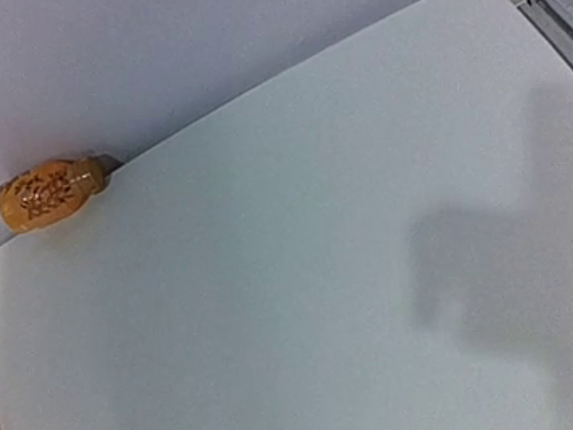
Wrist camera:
- How far off is the surface at (430,219) from whoever took this picture? [centimeters] Number only.
= 38.0
- What is the Euclidean distance between the surface at (361,148) and the surface at (430,219)? [centimeters] Number only.
= 9.2
- Looking at this photo, what's the depth of the surface at (290,276)? [centimeters] Number only.
= 41.2
